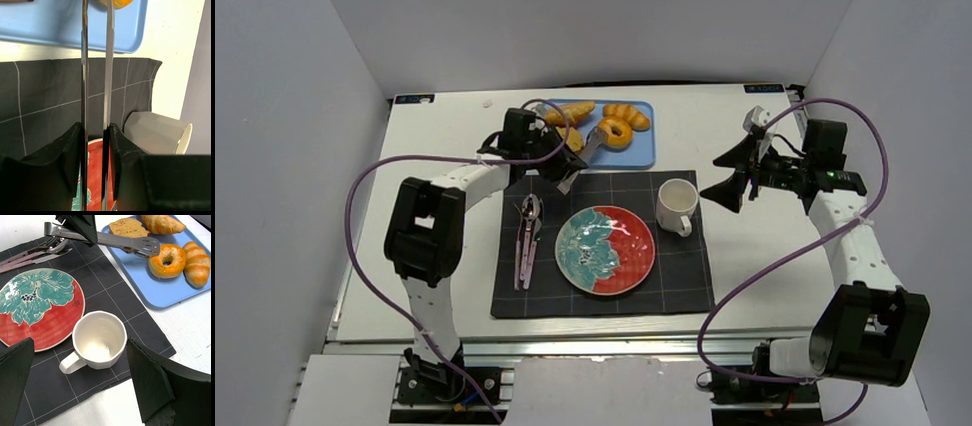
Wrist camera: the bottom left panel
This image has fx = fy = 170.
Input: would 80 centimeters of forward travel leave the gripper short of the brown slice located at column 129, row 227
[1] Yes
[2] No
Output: [2] No
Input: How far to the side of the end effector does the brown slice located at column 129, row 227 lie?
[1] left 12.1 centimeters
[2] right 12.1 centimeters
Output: [2] right 12.1 centimeters
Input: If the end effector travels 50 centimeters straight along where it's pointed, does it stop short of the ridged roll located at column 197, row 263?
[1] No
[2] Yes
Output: [1] No
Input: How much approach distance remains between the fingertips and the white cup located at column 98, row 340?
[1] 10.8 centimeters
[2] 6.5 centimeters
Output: [1] 10.8 centimeters
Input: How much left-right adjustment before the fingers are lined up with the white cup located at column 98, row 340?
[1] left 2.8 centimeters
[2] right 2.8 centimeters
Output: [2] right 2.8 centimeters
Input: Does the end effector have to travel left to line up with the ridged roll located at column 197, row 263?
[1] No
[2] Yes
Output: [1] No
